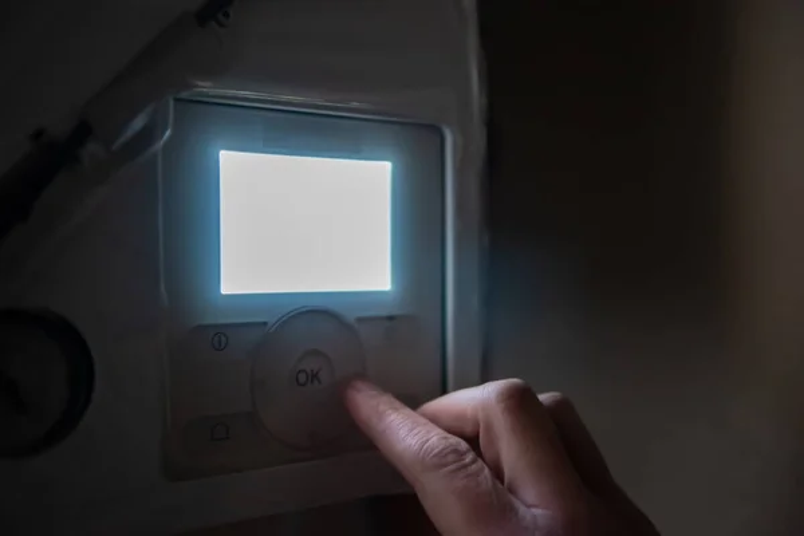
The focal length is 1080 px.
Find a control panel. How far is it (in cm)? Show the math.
Position in the image: (294, 280)
Endpoints: (248, 468), (334, 117)
Size in pixels = sqrt((334 - 248)^2 + (468 - 117)^2) = 361 px
Physical size: about 11.8 cm
Distance = focal length * physical size / size in pixels = 1080 * 11.8 / 361 = 35.3 cm
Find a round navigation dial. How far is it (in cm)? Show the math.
Position in the image: (306, 377)
Endpoints: (291, 445), (319, 310)
Size in pixels = sqrt((319 - 291)^2 + (445 - 310)^2) = 138 px
Physical size: about 4.5 cm
Distance = focal length * physical size / size in pixels = 1080 * 4.5 / 138 = 35.2 cm
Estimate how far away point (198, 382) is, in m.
0.338
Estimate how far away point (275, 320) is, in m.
0.348
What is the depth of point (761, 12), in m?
0.449
